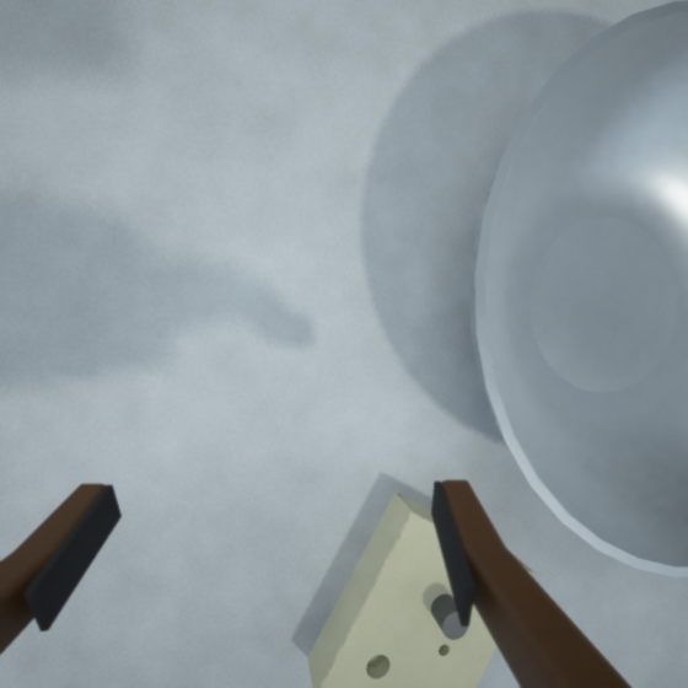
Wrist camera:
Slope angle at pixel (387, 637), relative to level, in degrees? 0
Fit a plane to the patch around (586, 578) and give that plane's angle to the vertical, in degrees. 90
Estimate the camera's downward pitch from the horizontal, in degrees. 77
